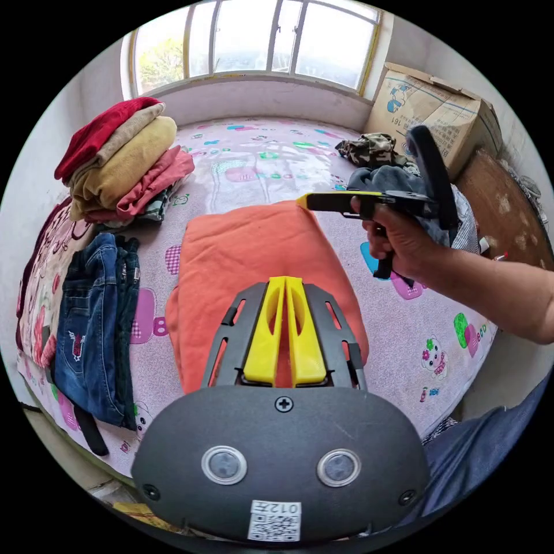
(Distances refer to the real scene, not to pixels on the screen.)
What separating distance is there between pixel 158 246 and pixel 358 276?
0.556 metres

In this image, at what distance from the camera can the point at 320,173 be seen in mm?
627

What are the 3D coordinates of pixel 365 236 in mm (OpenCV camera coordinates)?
(282, -145, 469)

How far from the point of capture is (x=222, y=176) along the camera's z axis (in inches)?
21.56

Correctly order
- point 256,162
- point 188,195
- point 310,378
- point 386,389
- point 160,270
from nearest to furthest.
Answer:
1. point 310,378
2. point 386,389
3. point 160,270
4. point 188,195
5. point 256,162

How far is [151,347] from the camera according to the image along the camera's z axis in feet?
0.890

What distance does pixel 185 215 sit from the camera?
0.438 meters

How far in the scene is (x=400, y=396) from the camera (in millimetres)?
259

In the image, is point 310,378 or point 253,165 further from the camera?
point 253,165

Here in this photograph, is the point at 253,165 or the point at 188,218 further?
the point at 253,165

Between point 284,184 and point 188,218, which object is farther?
point 284,184

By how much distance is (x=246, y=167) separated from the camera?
1.937ft

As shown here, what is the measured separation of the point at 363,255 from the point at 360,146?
725 millimetres

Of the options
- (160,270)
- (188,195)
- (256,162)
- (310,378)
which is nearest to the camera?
(310,378)

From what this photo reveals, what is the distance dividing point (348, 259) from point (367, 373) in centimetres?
29.2

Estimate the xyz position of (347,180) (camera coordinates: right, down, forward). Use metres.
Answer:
(0.323, -0.468, 0.630)

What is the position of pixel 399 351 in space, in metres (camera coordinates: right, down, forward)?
(0.305, 0.176, 0.316)

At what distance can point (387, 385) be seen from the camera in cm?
27.5

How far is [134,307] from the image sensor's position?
29.1 cm

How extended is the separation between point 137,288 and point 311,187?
66.0 centimetres

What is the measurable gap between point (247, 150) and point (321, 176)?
43.3 cm

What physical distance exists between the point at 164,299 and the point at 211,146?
3.039 ft

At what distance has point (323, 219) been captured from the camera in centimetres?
48.1
